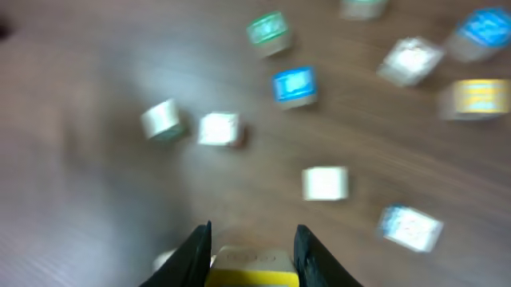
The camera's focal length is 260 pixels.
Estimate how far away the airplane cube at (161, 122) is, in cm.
30.3
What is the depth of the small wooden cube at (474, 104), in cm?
24.7
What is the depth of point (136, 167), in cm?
31.1
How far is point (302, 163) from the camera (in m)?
0.275
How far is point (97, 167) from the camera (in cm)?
32.1
